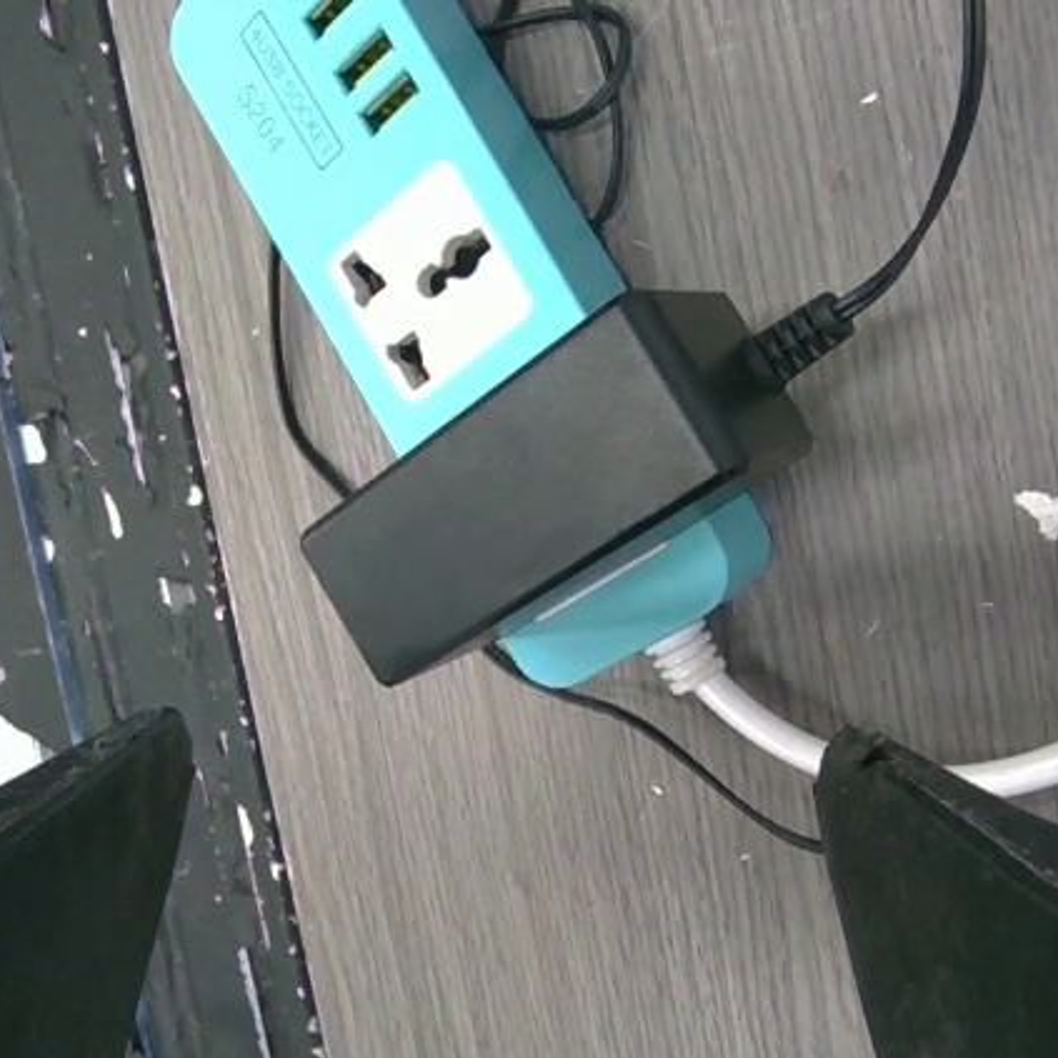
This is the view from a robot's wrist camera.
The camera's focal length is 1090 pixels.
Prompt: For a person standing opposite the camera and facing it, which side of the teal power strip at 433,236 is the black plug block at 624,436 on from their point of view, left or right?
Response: Left.

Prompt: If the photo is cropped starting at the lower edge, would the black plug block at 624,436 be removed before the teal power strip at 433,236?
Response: Yes.

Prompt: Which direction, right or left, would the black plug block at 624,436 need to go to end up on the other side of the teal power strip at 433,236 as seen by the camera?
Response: Left.

